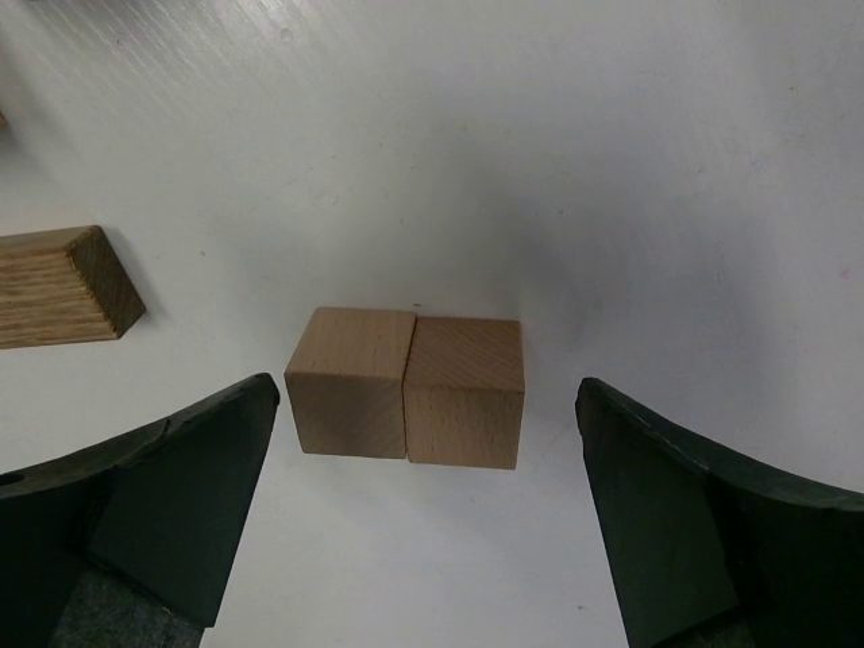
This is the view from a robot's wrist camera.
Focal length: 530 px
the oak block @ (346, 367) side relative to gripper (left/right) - left
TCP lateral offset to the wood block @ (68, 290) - 10 cm to the left
